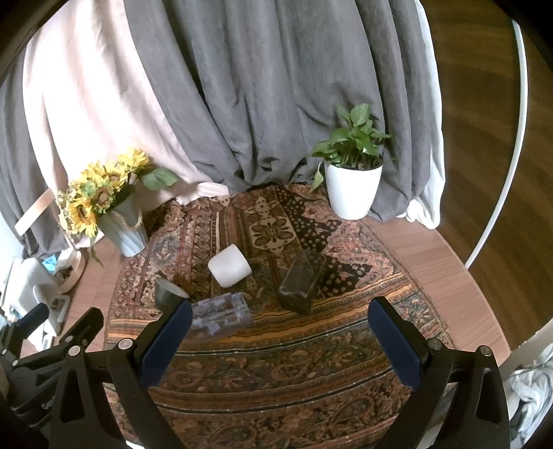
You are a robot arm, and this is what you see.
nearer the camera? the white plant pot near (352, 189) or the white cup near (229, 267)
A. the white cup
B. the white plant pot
A
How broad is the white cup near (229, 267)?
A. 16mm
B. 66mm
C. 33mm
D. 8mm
B
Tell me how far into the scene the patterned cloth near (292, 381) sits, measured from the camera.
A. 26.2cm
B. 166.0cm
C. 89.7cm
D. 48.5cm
A
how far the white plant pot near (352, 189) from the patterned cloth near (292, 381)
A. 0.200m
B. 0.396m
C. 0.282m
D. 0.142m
B
